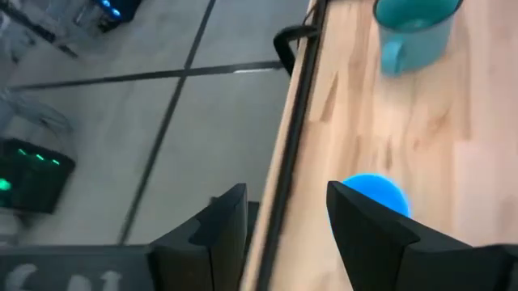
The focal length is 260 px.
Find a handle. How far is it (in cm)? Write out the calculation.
Position in the image: (392, 48)
Opposite edges: (391, 41), (391, 75)
Apparent size = 75 - 41 = 34 px
Physical size ≈ 5.1 cm
Distance = focal length * physical size / apparent size = 260 * 5.1 / 34 = 39.0 cm
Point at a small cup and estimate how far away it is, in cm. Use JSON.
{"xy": [373, 185], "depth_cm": 31.7}
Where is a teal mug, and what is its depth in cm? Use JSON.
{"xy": [414, 20], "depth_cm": 39.7}
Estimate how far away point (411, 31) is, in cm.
35.5
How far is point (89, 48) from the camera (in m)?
2.999
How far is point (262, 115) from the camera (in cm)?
160.8
